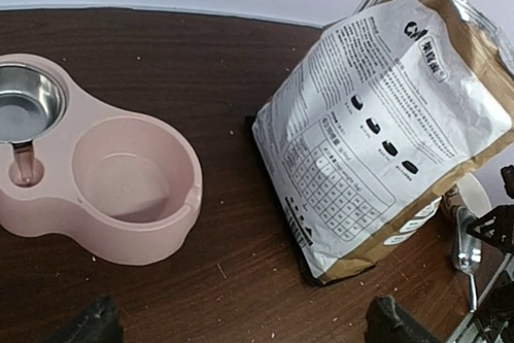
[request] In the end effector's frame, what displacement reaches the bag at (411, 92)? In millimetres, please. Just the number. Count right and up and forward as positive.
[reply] +150, +7, +214
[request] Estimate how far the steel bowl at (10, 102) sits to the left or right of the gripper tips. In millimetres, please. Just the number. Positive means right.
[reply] -268
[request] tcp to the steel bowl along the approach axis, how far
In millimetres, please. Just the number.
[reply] 258
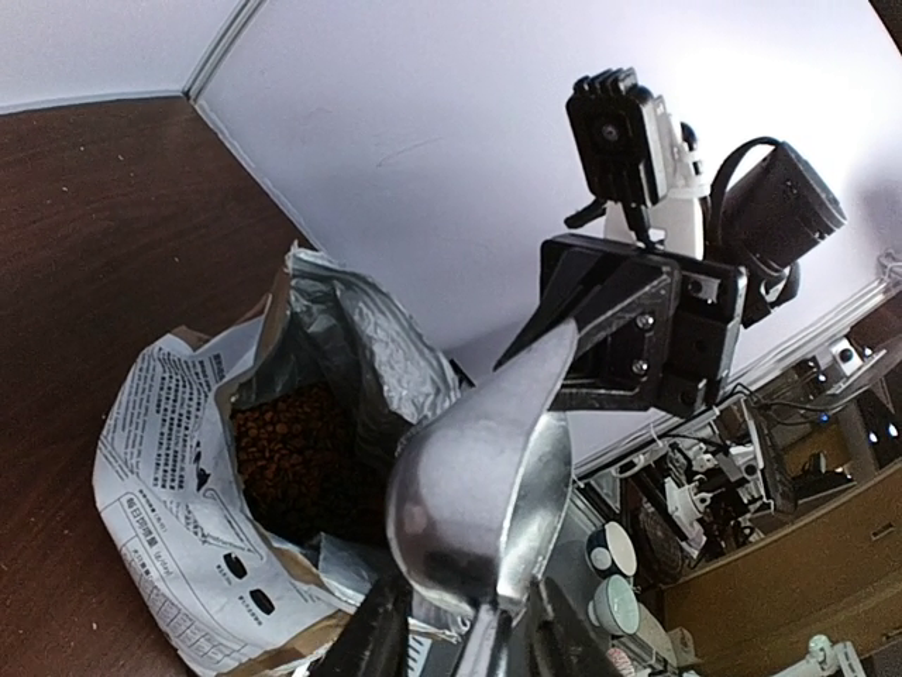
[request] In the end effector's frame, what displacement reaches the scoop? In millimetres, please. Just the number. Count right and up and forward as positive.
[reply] +2, +29, +7
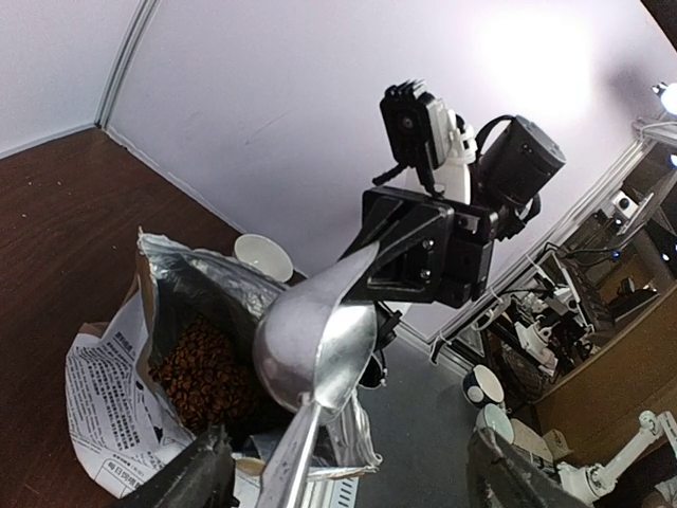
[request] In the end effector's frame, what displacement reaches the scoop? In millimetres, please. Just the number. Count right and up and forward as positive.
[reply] -13, +12, +36
